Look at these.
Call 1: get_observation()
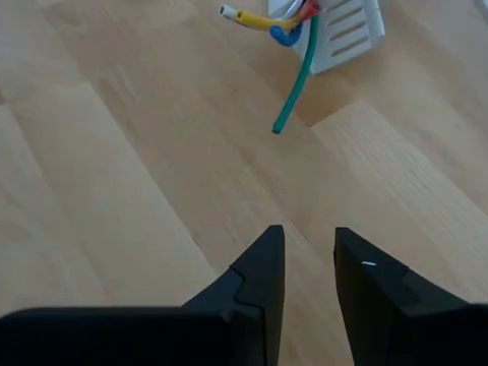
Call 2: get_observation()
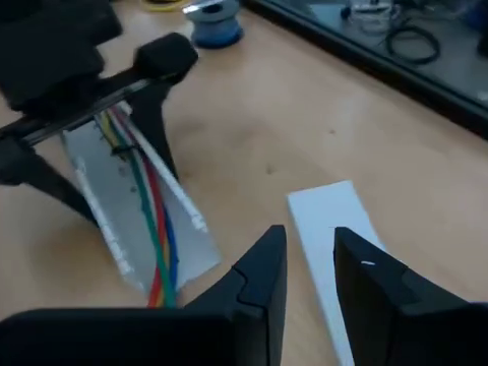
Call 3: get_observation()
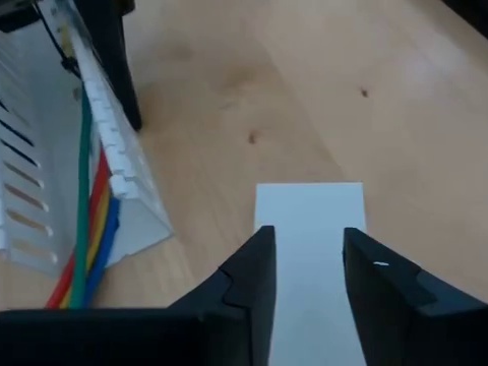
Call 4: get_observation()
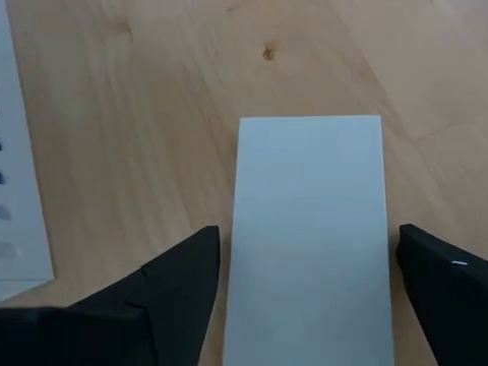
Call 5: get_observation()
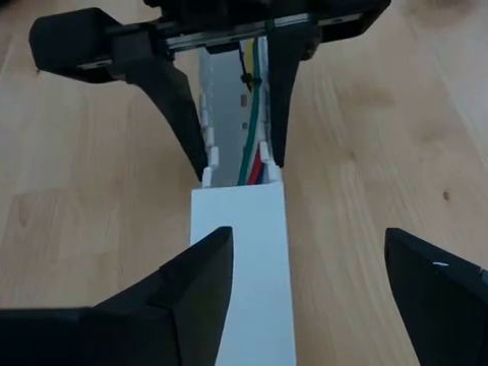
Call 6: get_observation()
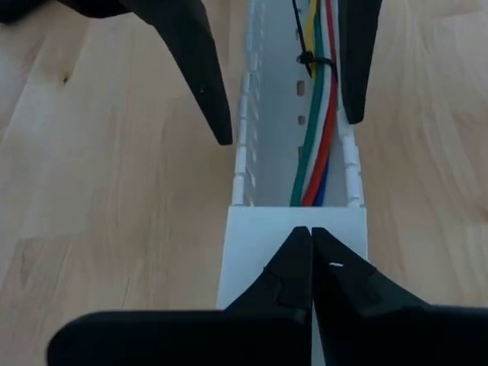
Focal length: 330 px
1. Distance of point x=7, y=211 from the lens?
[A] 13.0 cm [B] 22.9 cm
B
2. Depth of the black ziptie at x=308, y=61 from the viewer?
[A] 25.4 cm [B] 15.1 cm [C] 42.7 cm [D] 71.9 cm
B
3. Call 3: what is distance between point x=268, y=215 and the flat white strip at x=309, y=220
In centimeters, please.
2.0 cm
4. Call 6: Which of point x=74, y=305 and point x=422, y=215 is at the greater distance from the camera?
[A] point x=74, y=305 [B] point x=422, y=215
A
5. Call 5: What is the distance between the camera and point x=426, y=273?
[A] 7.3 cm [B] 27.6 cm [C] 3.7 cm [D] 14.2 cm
A
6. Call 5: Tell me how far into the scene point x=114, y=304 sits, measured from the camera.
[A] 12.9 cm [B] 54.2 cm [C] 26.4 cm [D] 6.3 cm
D
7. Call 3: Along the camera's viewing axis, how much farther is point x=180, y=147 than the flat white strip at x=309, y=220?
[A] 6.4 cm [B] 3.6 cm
B
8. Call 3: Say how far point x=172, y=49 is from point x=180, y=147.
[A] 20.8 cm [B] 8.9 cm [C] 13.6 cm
B
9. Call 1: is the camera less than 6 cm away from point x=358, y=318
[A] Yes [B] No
B
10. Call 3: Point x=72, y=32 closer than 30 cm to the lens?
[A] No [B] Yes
B
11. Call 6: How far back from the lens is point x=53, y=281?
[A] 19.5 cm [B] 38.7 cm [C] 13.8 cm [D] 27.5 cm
A
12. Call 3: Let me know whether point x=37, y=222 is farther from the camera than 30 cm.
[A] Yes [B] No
B
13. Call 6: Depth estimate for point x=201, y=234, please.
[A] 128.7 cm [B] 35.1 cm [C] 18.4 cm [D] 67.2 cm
C
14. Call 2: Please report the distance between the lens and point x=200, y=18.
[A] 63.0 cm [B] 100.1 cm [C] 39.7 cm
C
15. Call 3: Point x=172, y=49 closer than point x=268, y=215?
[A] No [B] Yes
A
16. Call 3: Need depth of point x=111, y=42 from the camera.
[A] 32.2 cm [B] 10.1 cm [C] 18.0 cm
C
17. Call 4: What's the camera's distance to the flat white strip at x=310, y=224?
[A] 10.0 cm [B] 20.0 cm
A
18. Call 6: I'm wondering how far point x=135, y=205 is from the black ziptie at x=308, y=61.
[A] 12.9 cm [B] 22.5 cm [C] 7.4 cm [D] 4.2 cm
A
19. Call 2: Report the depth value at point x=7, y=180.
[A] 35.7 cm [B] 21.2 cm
B
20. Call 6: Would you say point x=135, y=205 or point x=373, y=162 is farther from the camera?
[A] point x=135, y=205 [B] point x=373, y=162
A
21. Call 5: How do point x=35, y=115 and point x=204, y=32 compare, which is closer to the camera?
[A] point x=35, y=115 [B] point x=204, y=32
B
